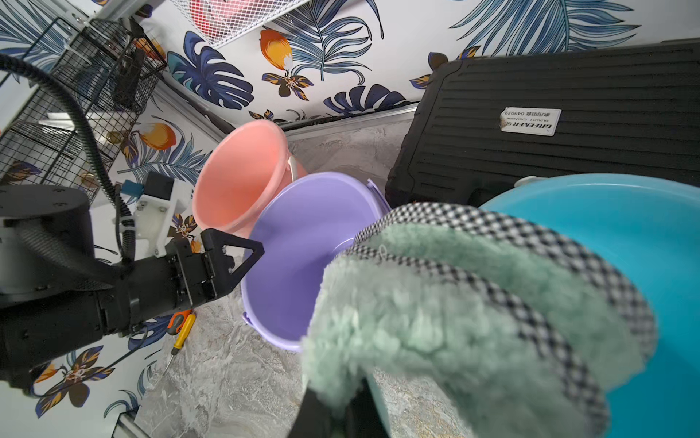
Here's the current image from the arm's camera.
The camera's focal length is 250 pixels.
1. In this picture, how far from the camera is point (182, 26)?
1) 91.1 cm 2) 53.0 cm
2
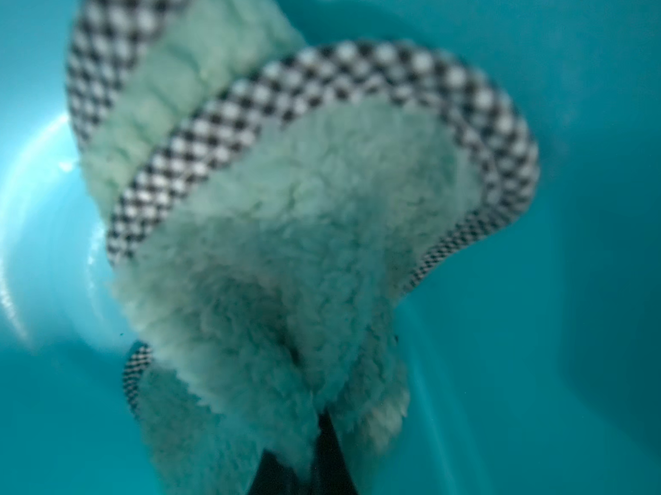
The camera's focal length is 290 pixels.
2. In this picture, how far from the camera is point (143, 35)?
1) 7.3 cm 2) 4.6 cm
2
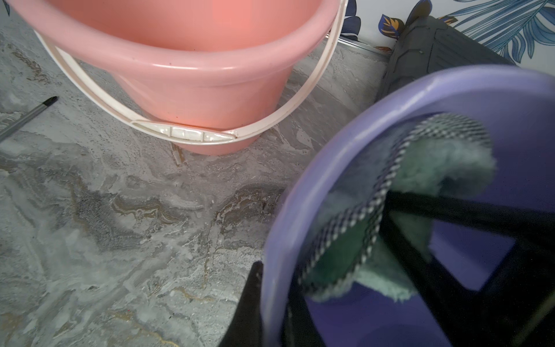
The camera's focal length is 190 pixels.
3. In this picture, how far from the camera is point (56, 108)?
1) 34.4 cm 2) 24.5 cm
2
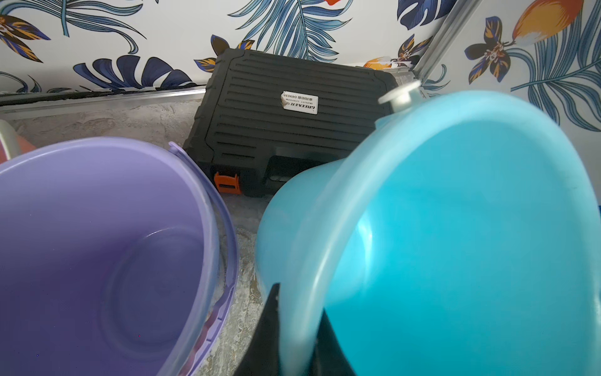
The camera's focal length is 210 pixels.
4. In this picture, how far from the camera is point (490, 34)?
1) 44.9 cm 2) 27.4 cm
1
